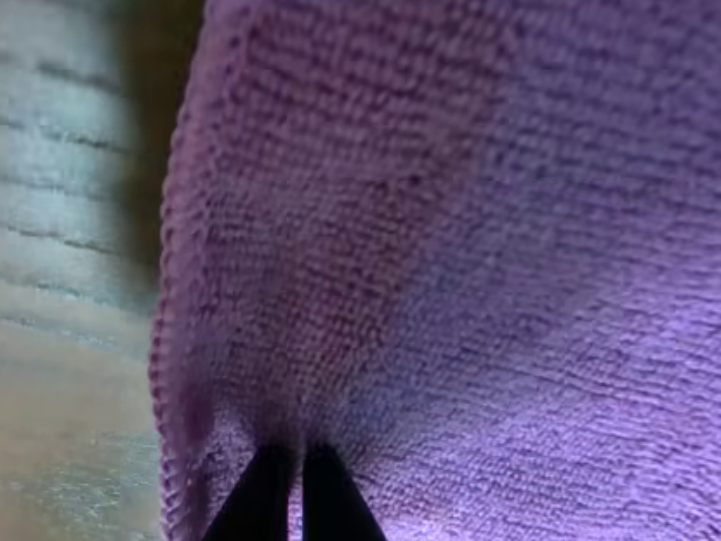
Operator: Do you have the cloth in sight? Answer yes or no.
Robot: yes
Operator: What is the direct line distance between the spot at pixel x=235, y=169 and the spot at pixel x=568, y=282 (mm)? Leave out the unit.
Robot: 44
